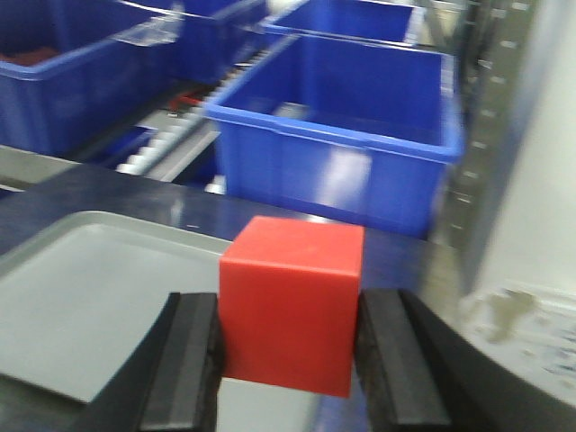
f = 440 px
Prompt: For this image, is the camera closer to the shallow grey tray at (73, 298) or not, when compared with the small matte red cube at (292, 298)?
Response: no

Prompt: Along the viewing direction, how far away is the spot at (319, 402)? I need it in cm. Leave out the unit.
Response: 37.1

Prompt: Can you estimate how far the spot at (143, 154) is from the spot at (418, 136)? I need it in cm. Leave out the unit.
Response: 54.9

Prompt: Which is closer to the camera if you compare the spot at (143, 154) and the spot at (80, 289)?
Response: spot at (80, 289)

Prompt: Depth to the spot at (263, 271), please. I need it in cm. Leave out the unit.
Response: 10.7

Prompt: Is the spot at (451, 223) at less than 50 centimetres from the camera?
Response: no

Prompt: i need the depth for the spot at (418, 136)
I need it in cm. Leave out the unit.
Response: 92.9

